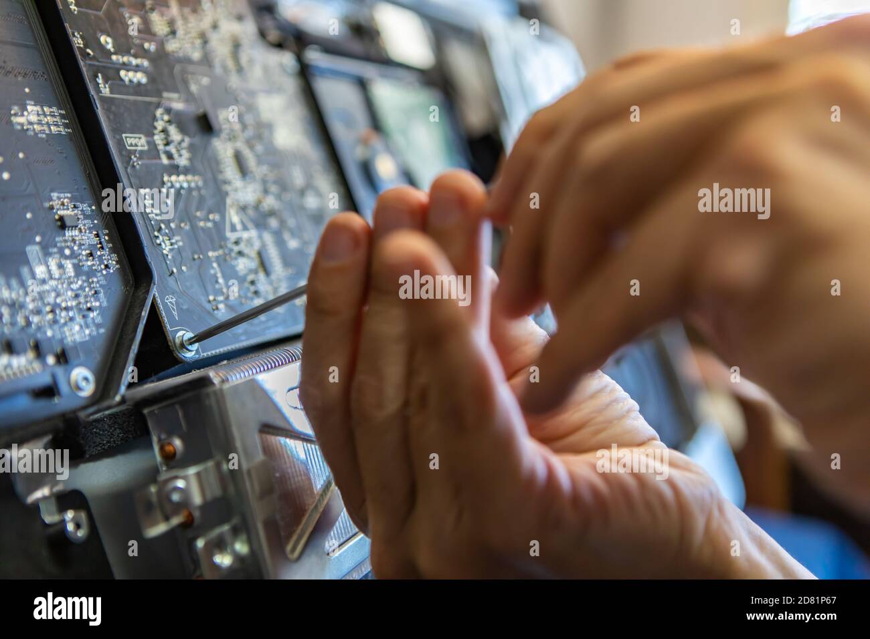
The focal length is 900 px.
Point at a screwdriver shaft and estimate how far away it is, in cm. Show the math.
Pixel: (247, 315)
Opposite edges: (186, 343), (307, 287)
Apparent size = √((307 − 186)² + (343 − 287)²) = 133 px
True size ≈ 4.8 cm
Distance from the camera = focal length × true size / apparent size = 900 × 4.8 / 133 = 32.5 cm
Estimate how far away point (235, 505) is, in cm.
26.6
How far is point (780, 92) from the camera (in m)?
0.184
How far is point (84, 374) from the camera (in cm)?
27.1
